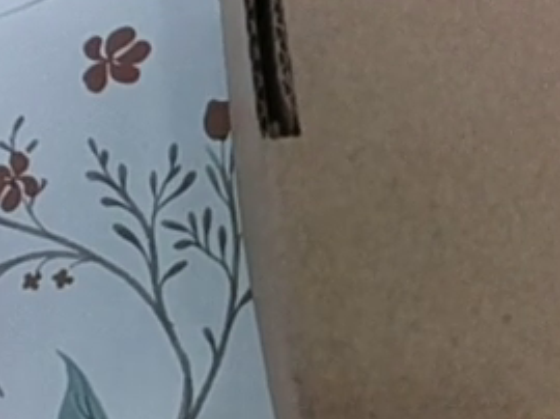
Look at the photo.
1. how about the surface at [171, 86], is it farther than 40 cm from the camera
no
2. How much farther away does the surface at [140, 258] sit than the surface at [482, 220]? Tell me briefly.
6.3 cm, approximately.
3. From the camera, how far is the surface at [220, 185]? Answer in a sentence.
The depth is 14.5 cm.
